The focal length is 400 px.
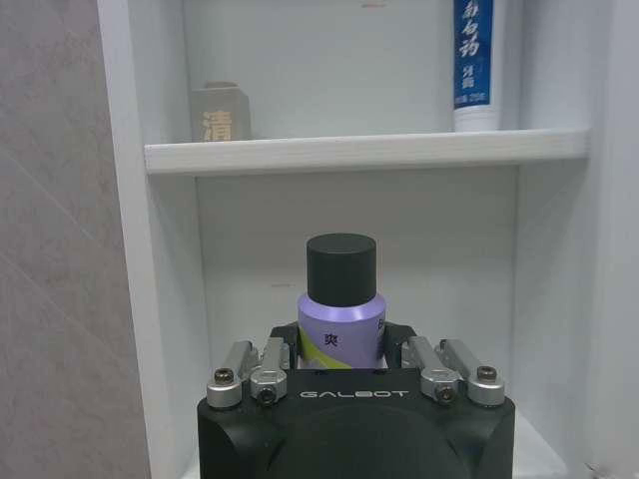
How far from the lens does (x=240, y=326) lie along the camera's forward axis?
1.113ft

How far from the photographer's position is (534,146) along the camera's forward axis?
0.752 feet

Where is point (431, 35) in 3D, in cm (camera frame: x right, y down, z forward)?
(8.2, -15.6, 29.1)

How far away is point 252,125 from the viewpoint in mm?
305

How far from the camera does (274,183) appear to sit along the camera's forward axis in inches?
12.53

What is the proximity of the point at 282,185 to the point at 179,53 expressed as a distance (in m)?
0.119

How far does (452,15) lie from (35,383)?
471 millimetres

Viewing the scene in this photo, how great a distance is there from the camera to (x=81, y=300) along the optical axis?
0.345 m

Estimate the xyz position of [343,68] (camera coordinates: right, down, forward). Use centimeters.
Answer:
(1.7, -13.4, 29.8)

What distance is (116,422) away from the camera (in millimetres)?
360

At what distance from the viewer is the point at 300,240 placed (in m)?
0.329

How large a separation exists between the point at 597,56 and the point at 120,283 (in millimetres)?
377

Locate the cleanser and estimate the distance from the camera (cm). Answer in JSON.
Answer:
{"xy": [339, 323], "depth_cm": 19.1}

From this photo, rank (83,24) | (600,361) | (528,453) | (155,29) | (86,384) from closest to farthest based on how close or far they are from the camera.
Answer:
(600,361)
(155,29)
(528,453)
(83,24)
(86,384)

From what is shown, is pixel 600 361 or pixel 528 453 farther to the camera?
pixel 528 453

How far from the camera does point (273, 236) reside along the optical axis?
32.8 centimetres

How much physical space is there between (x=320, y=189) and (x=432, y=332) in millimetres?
156

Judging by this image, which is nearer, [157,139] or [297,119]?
[157,139]
